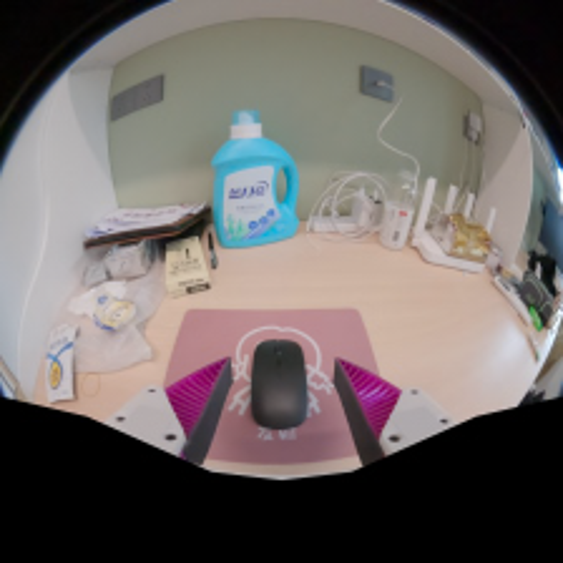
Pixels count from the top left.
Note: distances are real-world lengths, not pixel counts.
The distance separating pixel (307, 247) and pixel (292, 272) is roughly 9.5 centimetres.
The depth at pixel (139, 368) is 22.5 centimetres.
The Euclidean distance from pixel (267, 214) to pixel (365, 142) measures 31.0 centimetres.
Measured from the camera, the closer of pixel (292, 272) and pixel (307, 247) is pixel (292, 272).
